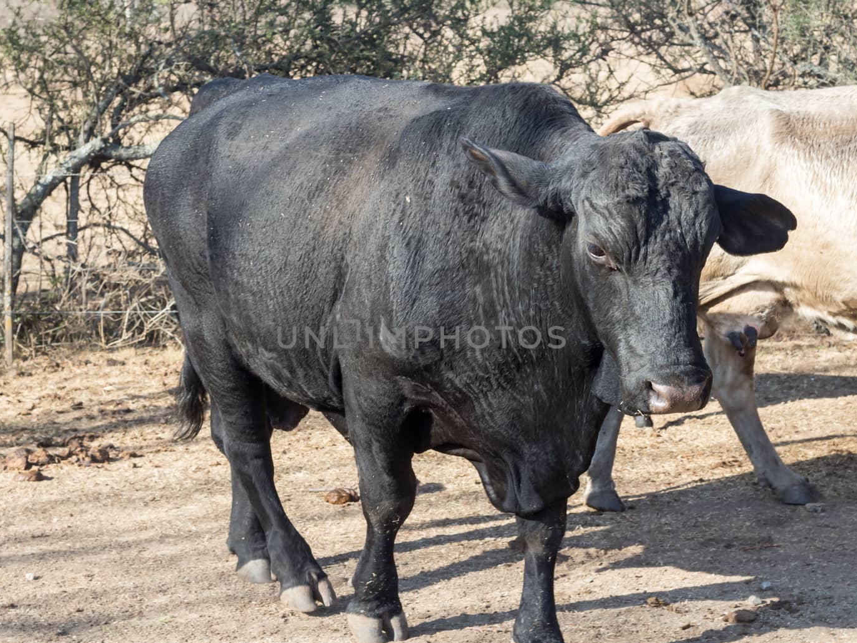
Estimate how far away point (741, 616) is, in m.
8.078
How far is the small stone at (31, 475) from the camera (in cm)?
1182.0
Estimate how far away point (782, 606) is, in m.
8.336
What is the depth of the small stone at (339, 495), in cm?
1114.8
